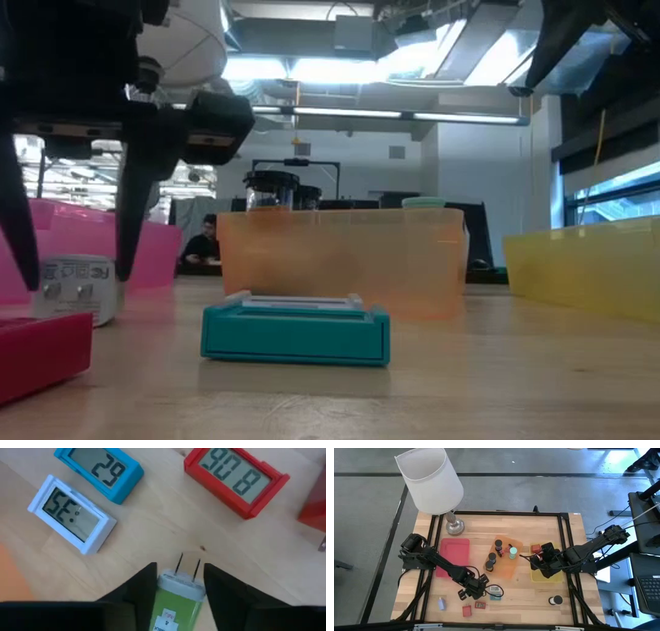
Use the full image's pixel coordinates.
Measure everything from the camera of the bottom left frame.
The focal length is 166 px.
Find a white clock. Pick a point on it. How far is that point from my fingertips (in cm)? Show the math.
Where the fingertips would meet: at (179, 569), depth ≈ 11.0 cm
White clock: at (71, 514), depth ≈ 13.0 cm
Forward = object depth − fingertip depth = 13.0 − 11.0 = 2.0 cm
Right of the fingertips ≈ -8.4 cm
Down from the fingertips ≈ -4.0 cm
Distance = √(forward² + right² + down²) = √(2.0² + (-8.4)² + (-4.0)²) = 9.5 cm
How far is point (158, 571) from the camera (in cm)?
13.3
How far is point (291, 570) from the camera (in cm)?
12.0
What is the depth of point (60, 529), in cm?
13.0
